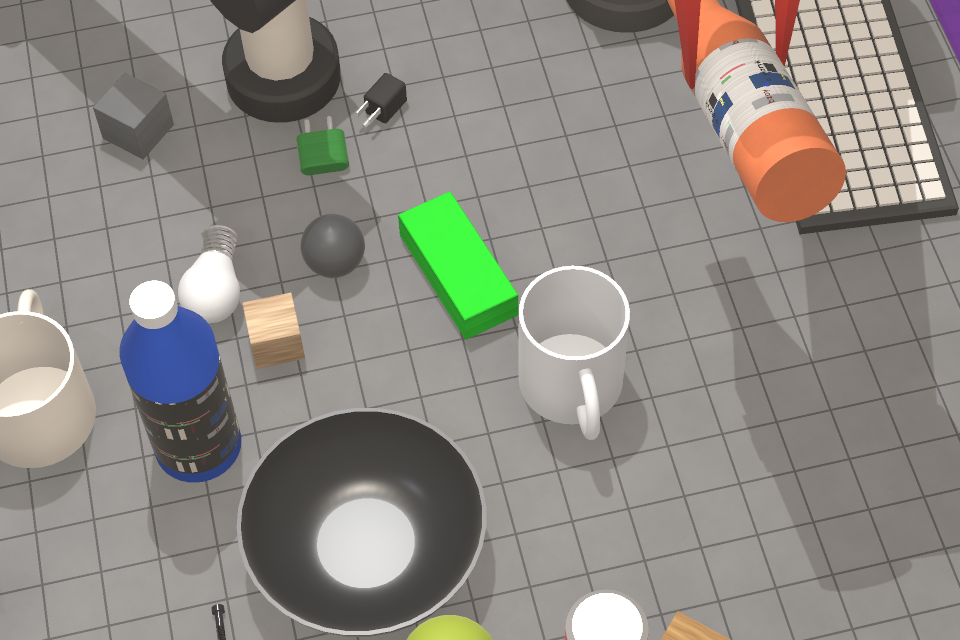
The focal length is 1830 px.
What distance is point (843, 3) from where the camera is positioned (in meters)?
1.583

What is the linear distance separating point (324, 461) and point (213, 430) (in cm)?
9.0

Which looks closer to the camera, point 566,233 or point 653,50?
point 566,233

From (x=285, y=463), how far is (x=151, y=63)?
1.403 feet

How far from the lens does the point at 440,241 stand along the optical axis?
1.444 metres

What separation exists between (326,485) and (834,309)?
16.66 inches

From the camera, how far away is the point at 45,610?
1.321m

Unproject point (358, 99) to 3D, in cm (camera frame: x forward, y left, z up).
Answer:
(155.9, 10.4, 18.8)

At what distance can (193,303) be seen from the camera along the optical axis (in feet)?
4.629

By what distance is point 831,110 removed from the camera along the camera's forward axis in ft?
4.998

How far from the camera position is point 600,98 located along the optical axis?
1.555 m

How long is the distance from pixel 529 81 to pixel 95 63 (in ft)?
1.234

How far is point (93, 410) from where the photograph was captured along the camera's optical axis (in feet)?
4.580

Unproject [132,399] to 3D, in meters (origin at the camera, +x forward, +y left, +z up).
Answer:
(1.410, 0.268, -0.061)

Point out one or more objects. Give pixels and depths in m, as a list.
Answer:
- bulb (212, 277): 1.411 m
- bottle (179, 386): 1.250 m

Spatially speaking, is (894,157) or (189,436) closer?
(189,436)

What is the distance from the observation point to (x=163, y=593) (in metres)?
1.326

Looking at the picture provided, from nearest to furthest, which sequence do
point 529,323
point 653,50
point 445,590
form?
point 445,590 < point 529,323 < point 653,50
